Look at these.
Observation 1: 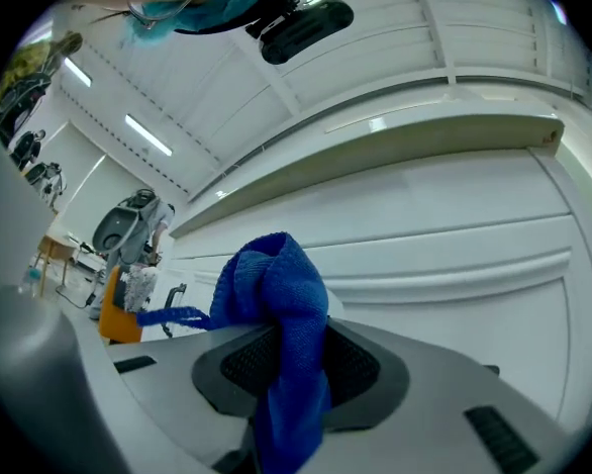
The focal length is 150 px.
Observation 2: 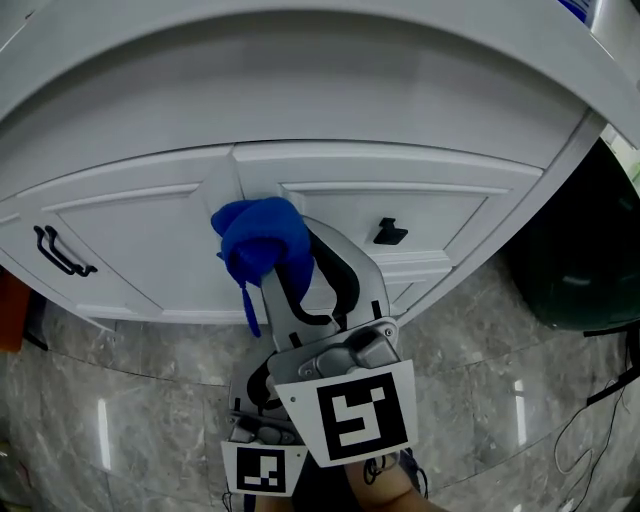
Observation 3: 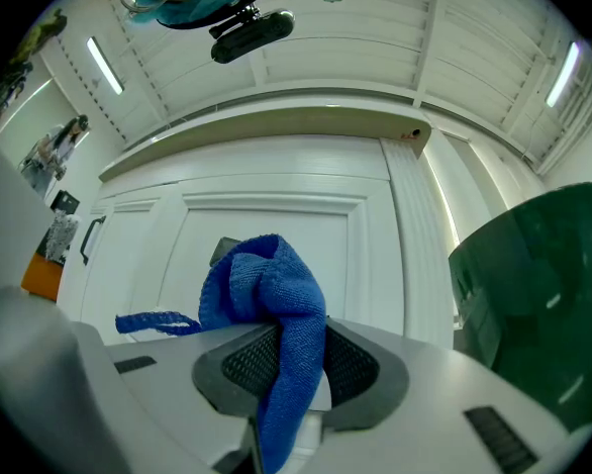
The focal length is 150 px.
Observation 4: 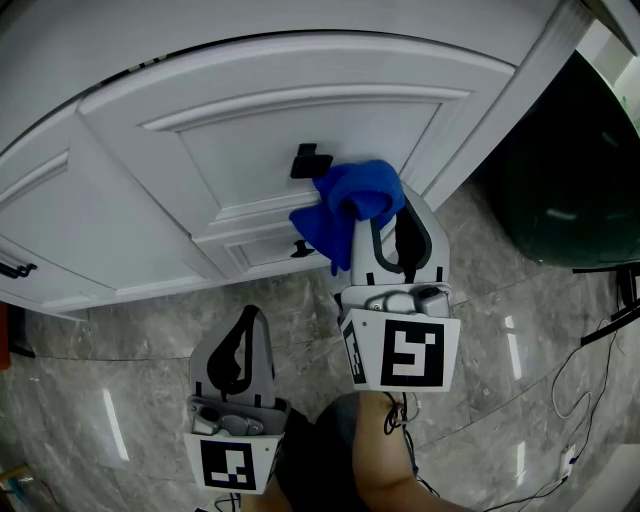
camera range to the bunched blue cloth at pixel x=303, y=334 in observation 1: 3.3 in
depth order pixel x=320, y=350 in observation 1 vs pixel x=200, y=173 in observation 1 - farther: pixel x=200, y=173 in observation 1
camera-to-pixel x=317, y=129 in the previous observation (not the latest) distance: 8.1 in
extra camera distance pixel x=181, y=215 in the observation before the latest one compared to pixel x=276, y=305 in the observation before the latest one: 3.5 in
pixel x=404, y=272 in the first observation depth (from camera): 3.7 in
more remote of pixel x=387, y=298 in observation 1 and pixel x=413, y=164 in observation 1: pixel x=413, y=164 in observation 1
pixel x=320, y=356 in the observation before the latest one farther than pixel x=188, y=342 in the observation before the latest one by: 1.2 in
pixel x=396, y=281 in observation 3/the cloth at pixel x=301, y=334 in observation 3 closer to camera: the cloth at pixel x=301, y=334 in observation 3
